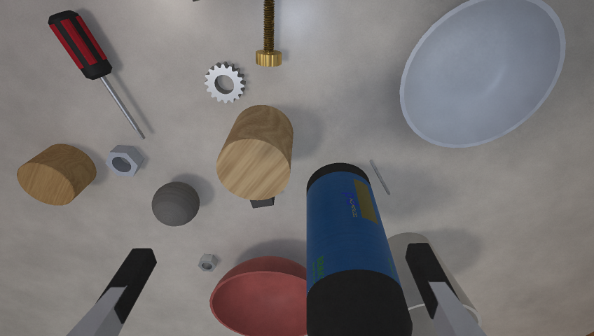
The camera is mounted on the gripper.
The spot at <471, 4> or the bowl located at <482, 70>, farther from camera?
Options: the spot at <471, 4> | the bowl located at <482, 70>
the bowl located at <482, 70>
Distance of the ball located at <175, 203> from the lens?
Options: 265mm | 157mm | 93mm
265mm
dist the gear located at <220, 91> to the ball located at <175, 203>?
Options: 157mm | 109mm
109mm
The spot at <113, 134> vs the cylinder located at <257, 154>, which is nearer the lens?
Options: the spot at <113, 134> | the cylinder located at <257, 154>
the cylinder located at <257, 154>
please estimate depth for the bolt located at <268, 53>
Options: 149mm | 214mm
214mm
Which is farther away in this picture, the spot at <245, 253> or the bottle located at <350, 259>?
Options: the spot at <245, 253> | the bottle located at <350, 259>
the spot at <245, 253>
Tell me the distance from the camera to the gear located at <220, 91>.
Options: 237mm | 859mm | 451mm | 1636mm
237mm
